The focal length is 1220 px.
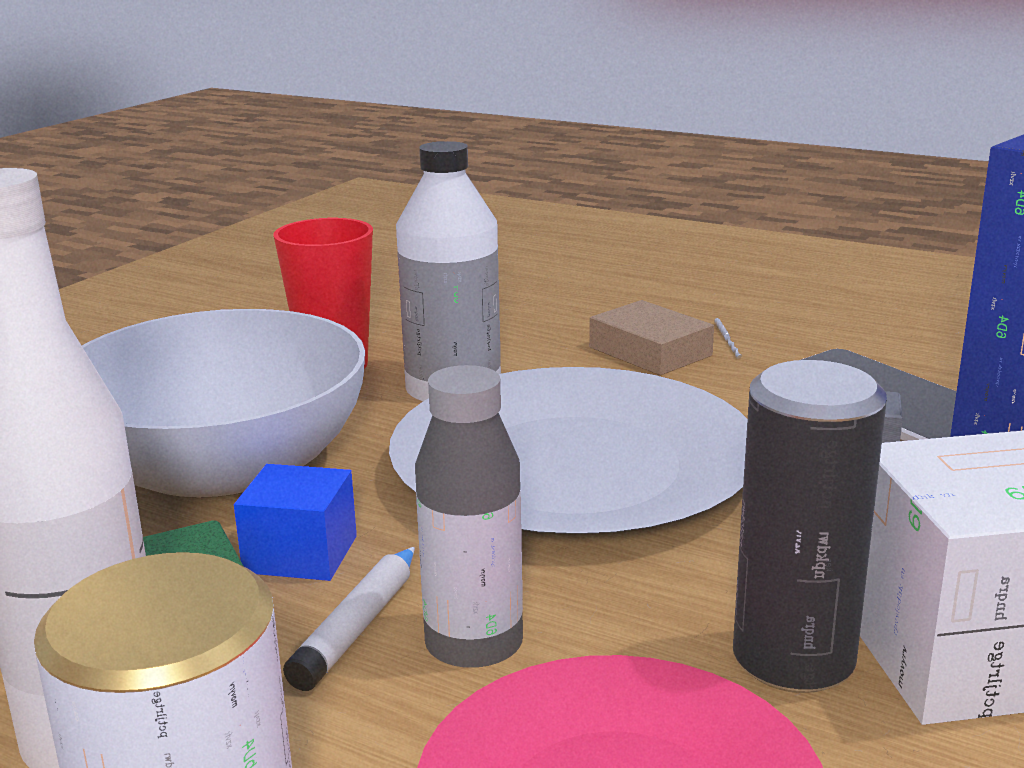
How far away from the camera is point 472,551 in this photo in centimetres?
51.3

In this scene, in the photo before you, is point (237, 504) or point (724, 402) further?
point (724, 402)

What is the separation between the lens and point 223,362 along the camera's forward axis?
775 millimetres

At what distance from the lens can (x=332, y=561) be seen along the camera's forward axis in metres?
0.604

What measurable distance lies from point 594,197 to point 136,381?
3.719m

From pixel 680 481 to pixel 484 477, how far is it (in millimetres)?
206

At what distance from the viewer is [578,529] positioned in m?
0.608

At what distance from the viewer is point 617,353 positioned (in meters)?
0.856

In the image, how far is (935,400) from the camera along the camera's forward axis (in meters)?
0.765

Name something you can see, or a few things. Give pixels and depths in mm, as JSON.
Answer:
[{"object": "bottle", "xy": [469, 522], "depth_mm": 507}, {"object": "cup", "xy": [328, 270], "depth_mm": 798}]

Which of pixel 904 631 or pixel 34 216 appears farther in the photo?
pixel 904 631

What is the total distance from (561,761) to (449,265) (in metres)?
0.361

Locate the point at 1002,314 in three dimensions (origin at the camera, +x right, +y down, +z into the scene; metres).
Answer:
(0.242, -0.034, 0.602)

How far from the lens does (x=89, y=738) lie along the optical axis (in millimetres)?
367

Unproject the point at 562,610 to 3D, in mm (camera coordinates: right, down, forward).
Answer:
(24, 107, 576)

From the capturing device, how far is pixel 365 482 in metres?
0.697

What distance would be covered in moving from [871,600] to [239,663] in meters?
0.291

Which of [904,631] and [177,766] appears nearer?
[177,766]
